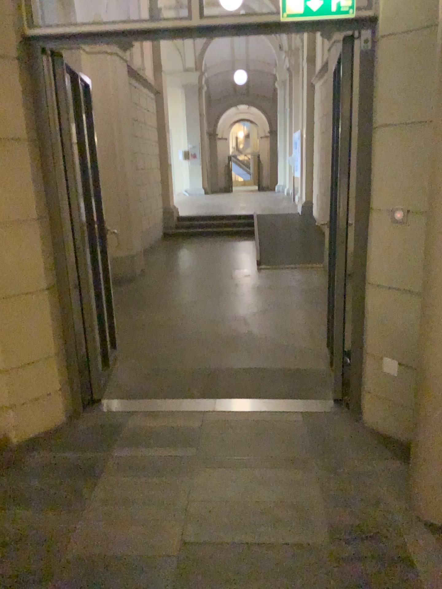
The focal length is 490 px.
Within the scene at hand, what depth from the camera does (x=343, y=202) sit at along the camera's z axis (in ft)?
9.98

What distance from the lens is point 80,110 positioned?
10.1 ft

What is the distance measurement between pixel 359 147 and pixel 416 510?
1797 mm

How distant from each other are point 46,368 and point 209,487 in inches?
47.2

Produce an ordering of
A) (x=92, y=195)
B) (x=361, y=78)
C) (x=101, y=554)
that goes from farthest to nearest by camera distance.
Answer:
1. (x=92, y=195)
2. (x=361, y=78)
3. (x=101, y=554)

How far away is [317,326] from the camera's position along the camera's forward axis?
452 cm

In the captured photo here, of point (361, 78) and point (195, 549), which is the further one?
point (361, 78)

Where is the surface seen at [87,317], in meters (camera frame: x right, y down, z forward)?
(-0.85, 0.19, 3.13)

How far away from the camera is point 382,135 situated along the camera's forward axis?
244cm

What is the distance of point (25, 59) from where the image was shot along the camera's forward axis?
2.55 metres

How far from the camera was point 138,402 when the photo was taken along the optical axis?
10.3ft

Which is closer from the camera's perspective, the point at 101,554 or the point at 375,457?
the point at 101,554

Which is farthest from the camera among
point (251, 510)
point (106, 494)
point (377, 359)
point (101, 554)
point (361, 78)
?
point (377, 359)

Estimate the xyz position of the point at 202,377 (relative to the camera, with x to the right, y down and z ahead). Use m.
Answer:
(-0.12, 0.64, 3.48)

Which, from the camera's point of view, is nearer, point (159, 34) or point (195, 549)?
point (195, 549)

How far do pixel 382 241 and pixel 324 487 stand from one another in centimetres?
127

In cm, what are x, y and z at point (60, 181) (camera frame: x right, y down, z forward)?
(-91, -61, 278)

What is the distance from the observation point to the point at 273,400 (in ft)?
10.2

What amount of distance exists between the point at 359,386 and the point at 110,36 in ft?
7.75

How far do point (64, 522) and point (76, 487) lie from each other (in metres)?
0.23

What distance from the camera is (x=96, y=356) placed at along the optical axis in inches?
127

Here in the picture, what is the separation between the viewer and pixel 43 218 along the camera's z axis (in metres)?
2.72

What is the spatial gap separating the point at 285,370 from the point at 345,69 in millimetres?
2023
